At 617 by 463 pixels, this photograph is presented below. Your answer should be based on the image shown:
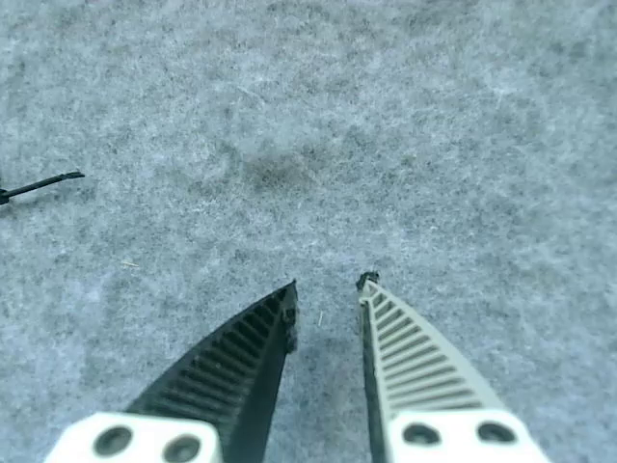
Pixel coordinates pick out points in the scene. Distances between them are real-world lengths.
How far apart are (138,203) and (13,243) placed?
0.170ft

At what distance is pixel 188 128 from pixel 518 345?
121 millimetres

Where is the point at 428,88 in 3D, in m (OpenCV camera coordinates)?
(0.036, -0.043, 0.132)

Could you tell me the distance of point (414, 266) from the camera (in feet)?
0.43

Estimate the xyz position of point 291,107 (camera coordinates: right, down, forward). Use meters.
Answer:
(-0.005, -0.039, 0.139)

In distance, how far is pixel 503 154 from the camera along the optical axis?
12.7cm

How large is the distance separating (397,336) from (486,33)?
0.09 meters

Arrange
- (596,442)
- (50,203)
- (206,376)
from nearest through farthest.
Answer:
(206,376)
(596,442)
(50,203)

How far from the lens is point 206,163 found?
14.4 centimetres

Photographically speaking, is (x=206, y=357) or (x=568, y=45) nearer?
(x=206, y=357)

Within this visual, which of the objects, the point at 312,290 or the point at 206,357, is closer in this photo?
the point at 206,357

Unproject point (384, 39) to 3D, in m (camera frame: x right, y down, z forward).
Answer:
(0.023, -0.059, 0.135)

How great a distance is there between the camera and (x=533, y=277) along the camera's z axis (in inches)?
4.86

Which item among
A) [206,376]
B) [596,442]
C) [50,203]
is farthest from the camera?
[50,203]

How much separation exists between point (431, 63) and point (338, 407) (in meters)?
0.11

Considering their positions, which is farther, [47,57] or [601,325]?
[47,57]

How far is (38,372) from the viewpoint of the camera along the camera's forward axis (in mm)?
154

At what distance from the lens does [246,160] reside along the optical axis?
0.14 metres

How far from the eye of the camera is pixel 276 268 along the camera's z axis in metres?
0.14

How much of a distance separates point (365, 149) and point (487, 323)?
0.06 metres

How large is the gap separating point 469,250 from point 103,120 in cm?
12.9

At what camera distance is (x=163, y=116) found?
0.485 feet

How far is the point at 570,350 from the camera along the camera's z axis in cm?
12.0
